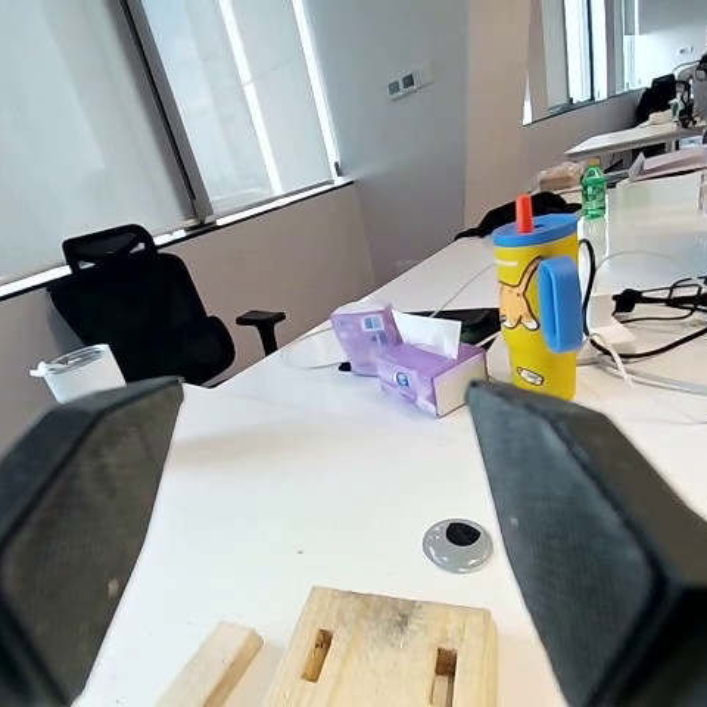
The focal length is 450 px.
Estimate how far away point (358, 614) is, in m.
0.256
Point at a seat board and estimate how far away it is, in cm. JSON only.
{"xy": [386, 654], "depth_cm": 23.2}
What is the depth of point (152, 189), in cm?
186.5
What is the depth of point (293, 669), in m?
0.237
